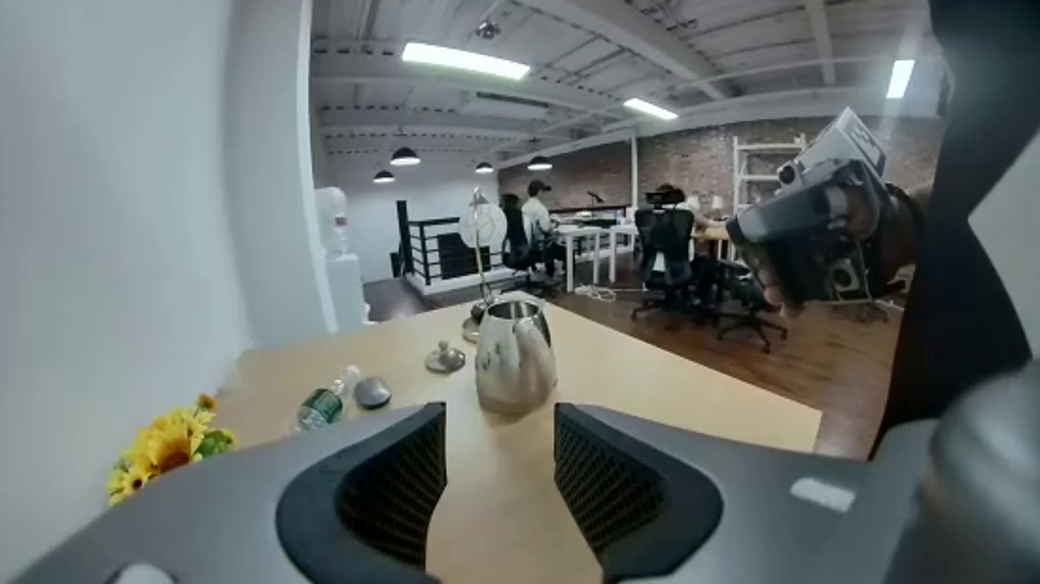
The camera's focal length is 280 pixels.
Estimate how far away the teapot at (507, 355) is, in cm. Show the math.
Actual size ≈ 13.7 cm
Edges: (475, 355), (554, 355)
Apparent size = 554 - 475 = 79 px
Distance from the camera = focal length × actual size / apparent size = 280 × 13.7 / 79 = 48.6 cm
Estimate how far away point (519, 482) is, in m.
0.333
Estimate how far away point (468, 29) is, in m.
2.352
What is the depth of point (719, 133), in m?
3.705
